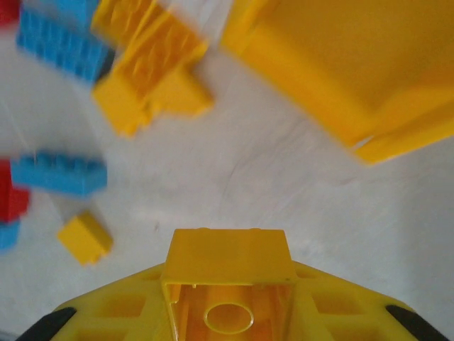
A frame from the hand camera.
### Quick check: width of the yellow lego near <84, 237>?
approx. 4.1 centimeters

